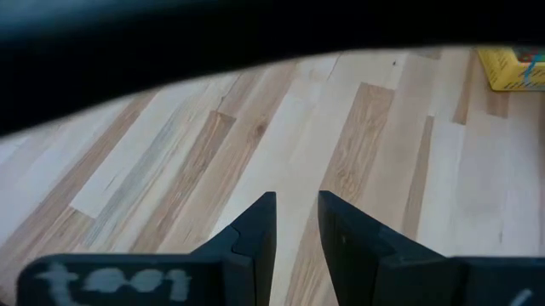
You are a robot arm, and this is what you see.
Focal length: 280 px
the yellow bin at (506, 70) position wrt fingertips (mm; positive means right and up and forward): 260, 40, 238
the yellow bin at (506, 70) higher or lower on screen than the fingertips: higher
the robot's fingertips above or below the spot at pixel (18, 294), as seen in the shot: above
